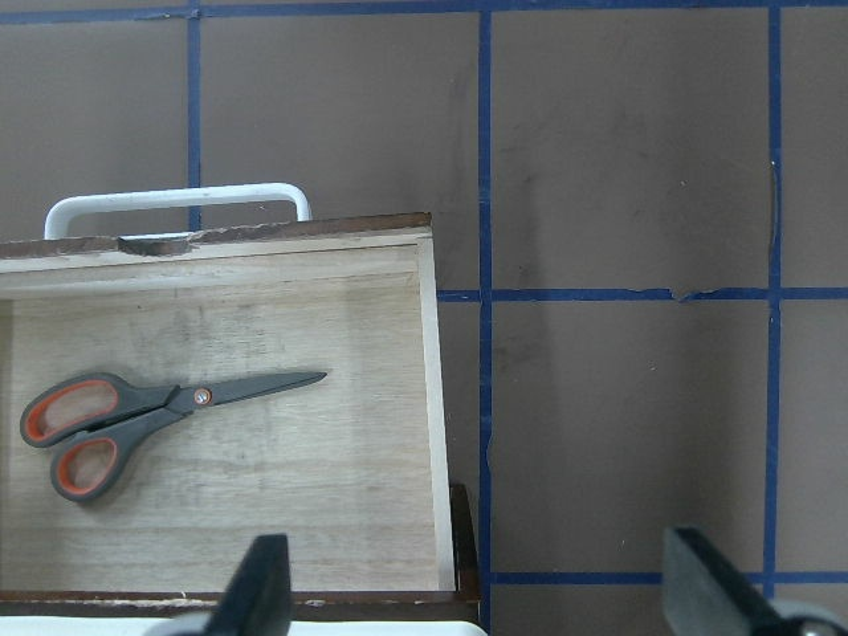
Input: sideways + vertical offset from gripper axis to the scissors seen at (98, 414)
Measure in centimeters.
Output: left: 22.3 centimeters; down: 2.6 centimeters
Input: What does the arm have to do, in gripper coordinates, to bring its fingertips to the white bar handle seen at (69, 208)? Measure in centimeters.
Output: left: 23.5 centimeters; up: 10.3 centimeters; forward: 22.9 centimeters
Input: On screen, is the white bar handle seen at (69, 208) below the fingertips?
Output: no
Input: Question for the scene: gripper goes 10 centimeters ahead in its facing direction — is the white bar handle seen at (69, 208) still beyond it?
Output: yes
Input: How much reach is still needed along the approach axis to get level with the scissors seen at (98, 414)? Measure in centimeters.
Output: 22.7 centimeters
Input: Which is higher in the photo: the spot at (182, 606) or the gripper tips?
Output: the gripper tips
